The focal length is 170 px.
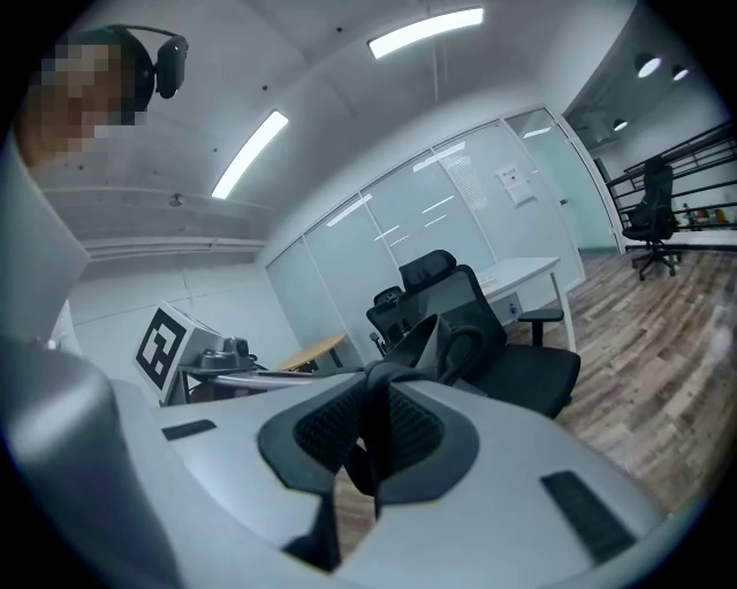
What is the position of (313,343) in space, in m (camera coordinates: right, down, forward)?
(-1.013, 0.904, 2.784)

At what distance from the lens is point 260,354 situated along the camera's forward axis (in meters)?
2.291

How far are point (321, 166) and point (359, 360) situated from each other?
9.958 ft

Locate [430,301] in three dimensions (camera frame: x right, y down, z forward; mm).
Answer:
(307, 64, 914)

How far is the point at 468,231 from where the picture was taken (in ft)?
5.922

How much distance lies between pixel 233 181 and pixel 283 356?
8.412 feet

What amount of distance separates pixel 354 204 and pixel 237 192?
1.926 meters

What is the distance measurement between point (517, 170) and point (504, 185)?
29.2 centimetres

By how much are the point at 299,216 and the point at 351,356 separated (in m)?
2.337

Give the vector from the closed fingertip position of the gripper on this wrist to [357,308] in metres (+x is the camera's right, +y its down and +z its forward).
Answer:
(-0.217, 0.209, 2.304)

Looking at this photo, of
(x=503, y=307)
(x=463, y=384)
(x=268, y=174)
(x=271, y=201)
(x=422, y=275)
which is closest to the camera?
(x=463, y=384)

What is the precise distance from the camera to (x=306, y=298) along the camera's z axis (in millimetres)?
2693

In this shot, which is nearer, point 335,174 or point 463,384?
point 463,384

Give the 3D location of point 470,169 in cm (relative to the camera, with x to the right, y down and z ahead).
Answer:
(115.6, -144.4, 166.7)

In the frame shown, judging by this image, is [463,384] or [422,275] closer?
[463,384]

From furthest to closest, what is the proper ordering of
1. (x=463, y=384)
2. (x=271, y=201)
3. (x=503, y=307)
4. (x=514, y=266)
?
(x=271, y=201)
(x=503, y=307)
(x=514, y=266)
(x=463, y=384)

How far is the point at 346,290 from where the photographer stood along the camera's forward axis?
243.1 centimetres

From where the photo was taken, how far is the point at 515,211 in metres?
1.574

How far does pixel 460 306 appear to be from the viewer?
0.907 metres

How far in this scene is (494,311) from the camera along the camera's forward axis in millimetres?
1796

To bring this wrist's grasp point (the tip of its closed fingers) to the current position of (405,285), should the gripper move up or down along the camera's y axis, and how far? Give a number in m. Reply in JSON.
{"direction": "up", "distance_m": 0.076}

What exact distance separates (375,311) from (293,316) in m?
1.980

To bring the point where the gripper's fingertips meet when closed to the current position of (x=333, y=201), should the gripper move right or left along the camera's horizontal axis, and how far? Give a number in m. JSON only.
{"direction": "left", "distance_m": 0.568}

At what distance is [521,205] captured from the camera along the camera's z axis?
5.040ft

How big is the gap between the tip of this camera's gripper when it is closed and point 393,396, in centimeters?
2.8

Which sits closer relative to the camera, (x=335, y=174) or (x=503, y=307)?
(x=503, y=307)

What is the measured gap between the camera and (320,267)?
2.521m
